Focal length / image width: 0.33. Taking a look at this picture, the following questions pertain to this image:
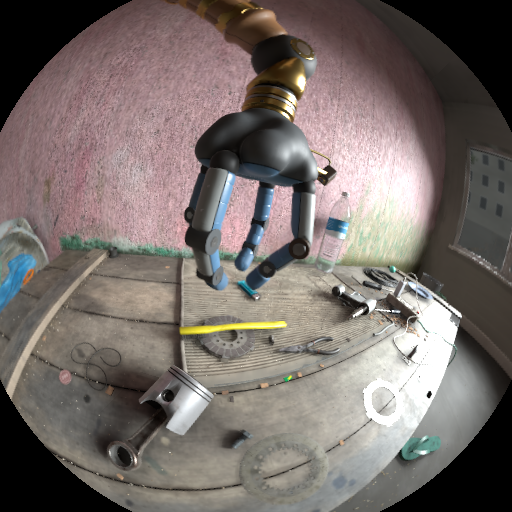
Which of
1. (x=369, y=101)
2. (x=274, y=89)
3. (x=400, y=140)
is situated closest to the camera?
(x=274, y=89)

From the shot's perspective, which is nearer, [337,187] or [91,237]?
[91,237]

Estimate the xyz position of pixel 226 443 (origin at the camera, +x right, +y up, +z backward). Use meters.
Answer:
(-0.035, -0.223, -0.113)

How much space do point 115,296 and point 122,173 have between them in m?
0.361

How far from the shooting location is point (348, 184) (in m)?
0.604

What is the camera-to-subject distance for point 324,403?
0.178 m

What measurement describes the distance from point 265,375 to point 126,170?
618mm

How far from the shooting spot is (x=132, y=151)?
34.9 centimetres

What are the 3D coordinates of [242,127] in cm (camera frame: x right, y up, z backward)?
(-1.1, 10.8, -11.5)

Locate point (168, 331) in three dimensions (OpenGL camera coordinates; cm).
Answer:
(-15.8, -13.7, -26.2)

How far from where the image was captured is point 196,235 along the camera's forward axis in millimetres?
120

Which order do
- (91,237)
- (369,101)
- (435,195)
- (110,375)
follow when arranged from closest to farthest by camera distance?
(110,375) < (91,237) < (369,101) < (435,195)

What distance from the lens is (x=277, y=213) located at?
1.883 ft

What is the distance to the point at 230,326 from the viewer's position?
0.272 meters

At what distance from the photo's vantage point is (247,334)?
29.0 centimetres

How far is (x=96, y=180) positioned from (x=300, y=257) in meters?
0.625

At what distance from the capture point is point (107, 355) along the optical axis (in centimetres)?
16.6

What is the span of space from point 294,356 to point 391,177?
990 mm

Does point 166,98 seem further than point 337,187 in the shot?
No

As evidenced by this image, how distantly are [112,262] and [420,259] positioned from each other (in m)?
2.317

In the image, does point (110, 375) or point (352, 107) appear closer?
point (110, 375)

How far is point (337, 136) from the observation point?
50.2 centimetres

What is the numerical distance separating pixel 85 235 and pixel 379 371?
0.920m
